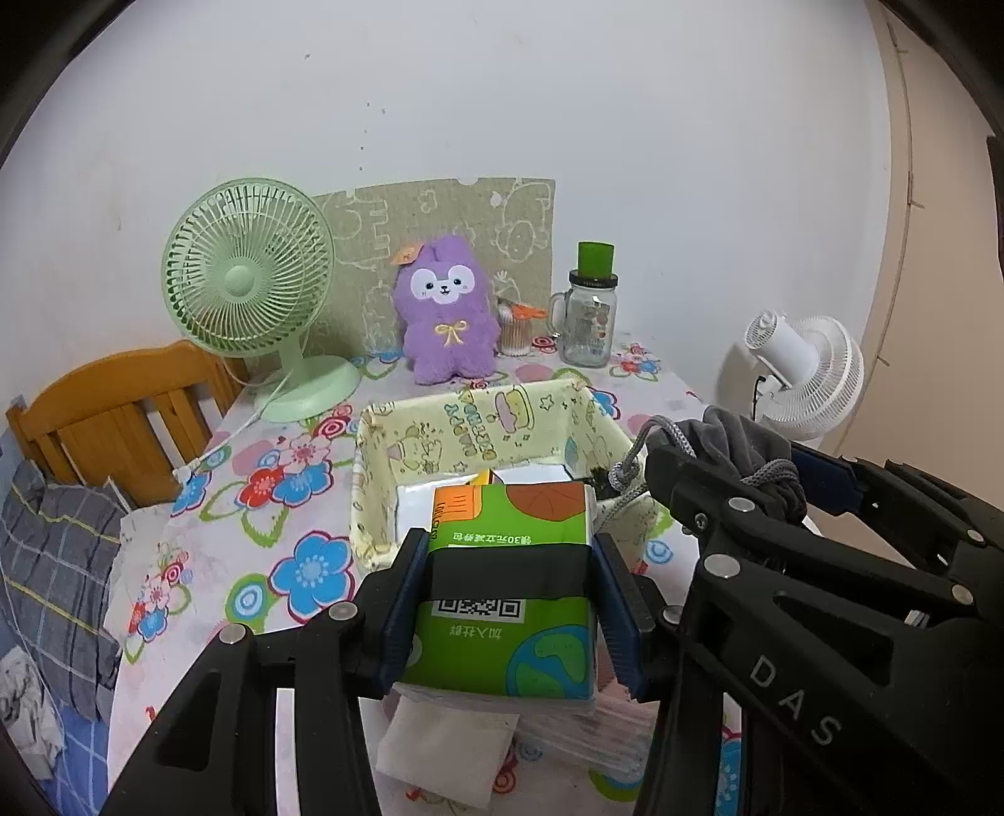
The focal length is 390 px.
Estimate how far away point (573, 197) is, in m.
0.54
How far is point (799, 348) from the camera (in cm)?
58.5
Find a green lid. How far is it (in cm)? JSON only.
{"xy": [594, 256], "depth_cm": 48.4}
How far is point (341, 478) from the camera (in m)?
0.38
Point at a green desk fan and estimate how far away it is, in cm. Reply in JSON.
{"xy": [249, 259], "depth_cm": 30.3}
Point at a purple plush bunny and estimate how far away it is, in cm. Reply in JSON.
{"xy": [440, 293], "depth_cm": 50.2}
